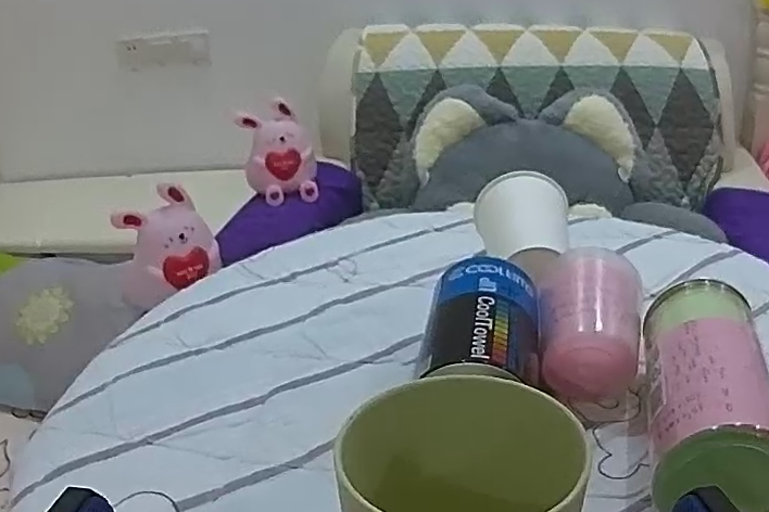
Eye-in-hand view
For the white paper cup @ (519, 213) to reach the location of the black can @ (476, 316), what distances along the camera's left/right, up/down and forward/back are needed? 0.046 m to the left, 0.067 m down and 0.118 m back
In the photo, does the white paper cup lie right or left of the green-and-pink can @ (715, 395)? left
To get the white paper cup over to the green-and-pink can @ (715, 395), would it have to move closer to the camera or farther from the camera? closer
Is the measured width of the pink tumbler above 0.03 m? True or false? true
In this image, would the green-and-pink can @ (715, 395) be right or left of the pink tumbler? right
